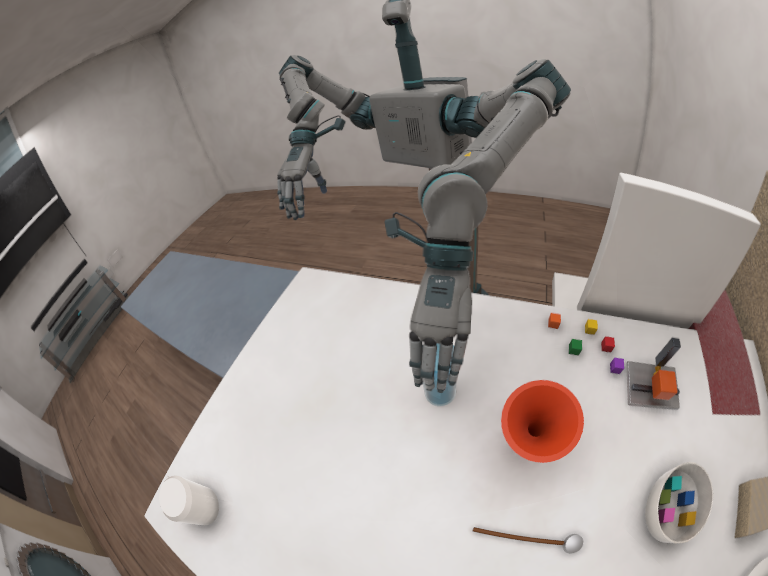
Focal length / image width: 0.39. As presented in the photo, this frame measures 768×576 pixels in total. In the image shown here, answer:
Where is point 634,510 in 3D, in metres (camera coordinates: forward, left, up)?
(0.270, -0.428, -0.380)

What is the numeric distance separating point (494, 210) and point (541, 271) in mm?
749

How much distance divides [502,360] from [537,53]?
214.9 cm

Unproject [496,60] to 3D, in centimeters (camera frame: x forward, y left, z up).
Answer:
(158.4, -80.8, 163.4)

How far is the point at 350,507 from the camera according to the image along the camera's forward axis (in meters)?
0.407

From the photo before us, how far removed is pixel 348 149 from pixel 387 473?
2.788 m

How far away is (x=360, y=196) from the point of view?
2.762 meters

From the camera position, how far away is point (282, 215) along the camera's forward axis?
111.65 inches

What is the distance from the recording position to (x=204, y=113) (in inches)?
111.21

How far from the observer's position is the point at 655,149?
127.4 cm

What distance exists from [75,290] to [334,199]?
9.832ft

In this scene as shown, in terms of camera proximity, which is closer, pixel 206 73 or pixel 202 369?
pixel 202 369

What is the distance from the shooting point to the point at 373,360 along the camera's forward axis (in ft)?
2.011

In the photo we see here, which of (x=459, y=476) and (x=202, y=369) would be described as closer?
(x=459, y=476)

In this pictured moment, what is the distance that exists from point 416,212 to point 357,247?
59.3 centimetres

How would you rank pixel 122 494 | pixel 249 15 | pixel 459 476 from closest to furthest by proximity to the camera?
pixel 459 476 → pixel 122 494 → pixel 249 15

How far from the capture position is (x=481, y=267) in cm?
180.1

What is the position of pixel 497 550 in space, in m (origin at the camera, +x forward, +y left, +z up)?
(0.309, -0.177, -0.409)

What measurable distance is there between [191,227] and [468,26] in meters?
3.797

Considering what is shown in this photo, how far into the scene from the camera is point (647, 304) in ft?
1.663

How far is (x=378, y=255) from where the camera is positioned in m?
2.072

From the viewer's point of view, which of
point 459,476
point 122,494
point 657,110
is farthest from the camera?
point 657,110

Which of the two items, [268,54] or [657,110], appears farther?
[268,54]
